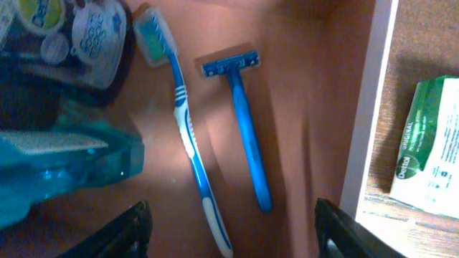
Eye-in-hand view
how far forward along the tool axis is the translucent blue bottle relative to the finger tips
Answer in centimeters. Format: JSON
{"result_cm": 1.2}
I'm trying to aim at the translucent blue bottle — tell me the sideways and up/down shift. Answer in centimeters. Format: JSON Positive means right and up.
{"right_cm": -7.1, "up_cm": 1.2}
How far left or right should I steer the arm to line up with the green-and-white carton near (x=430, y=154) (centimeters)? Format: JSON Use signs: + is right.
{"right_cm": 13.1}
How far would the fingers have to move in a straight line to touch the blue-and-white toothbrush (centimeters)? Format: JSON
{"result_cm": 8.8}
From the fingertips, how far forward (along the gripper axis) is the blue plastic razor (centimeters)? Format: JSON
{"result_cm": 8.2}
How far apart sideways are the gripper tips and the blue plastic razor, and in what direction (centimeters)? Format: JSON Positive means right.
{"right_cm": 1.3}
